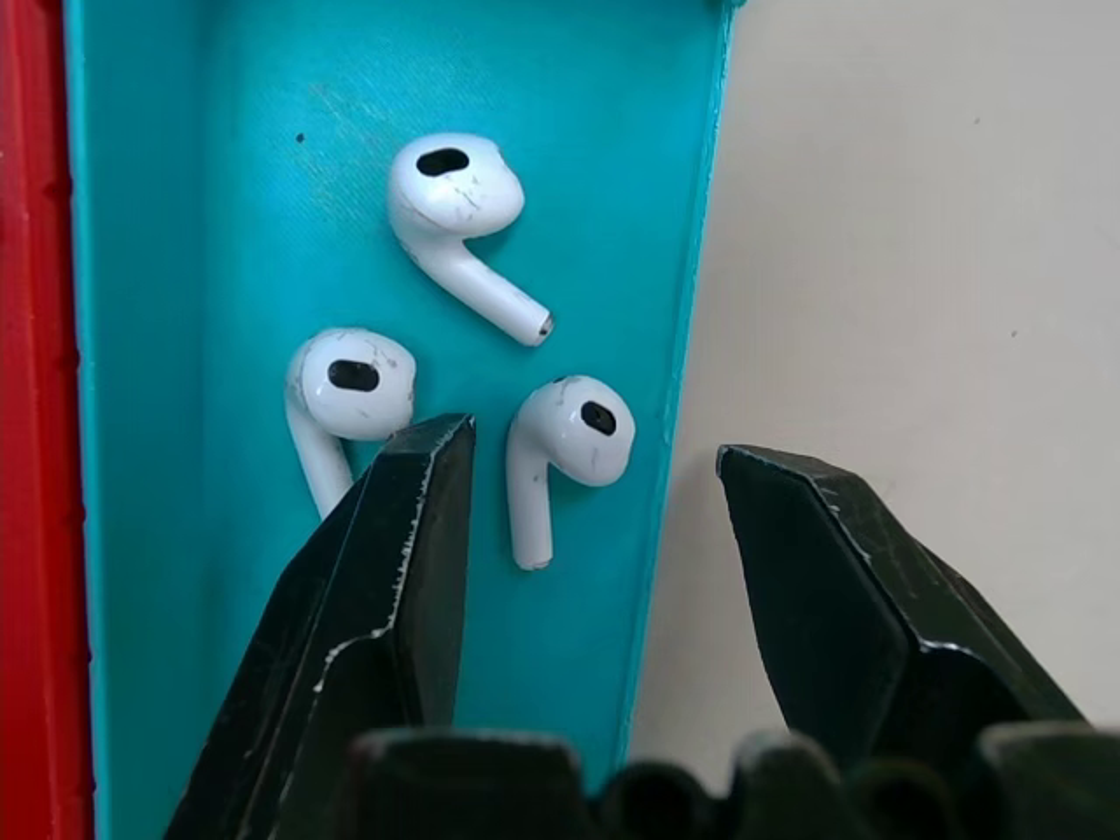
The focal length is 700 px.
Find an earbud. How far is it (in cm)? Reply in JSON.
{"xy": [573, 424], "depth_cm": 9.7}
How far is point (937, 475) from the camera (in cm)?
11.9
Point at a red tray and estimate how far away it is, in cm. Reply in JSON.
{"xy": [44, 655], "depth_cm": 8.1}
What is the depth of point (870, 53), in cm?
10.6
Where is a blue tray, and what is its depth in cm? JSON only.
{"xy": [238, 126], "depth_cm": 9.7}
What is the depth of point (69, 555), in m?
0.081
